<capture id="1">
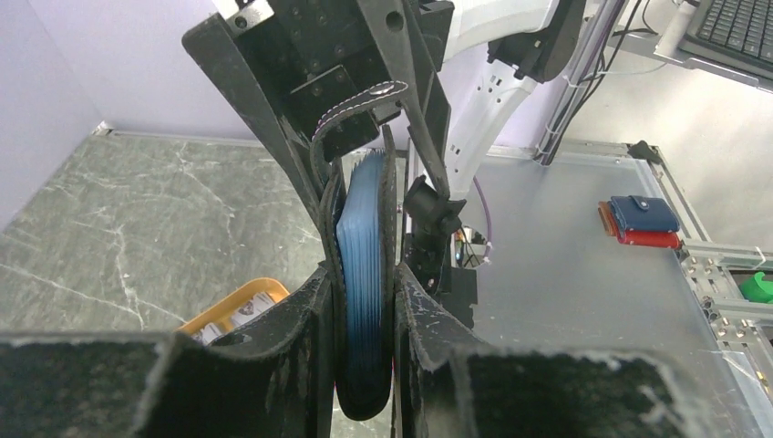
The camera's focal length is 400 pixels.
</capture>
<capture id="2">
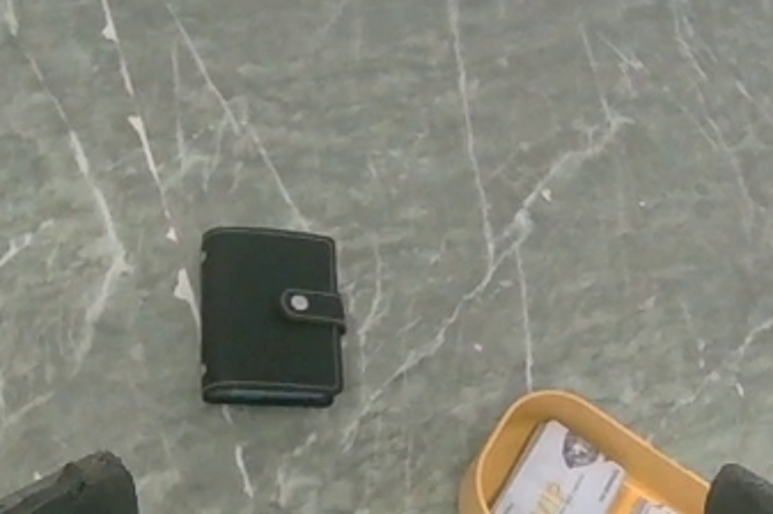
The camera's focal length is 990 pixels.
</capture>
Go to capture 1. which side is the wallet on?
Right.
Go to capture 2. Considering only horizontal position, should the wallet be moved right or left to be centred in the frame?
Right.
